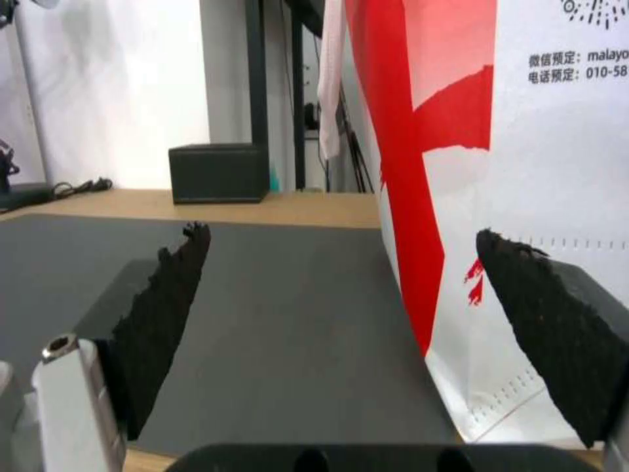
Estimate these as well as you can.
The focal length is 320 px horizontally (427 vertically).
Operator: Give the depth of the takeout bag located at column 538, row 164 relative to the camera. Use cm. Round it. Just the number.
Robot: 17
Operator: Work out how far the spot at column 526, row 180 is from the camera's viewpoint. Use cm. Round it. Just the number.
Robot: 18
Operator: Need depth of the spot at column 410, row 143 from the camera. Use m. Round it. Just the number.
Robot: 0.20
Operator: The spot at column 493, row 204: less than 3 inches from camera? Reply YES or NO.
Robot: NO.
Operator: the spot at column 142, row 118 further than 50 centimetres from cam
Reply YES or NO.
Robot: YES.
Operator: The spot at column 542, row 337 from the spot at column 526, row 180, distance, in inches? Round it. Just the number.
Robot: 4
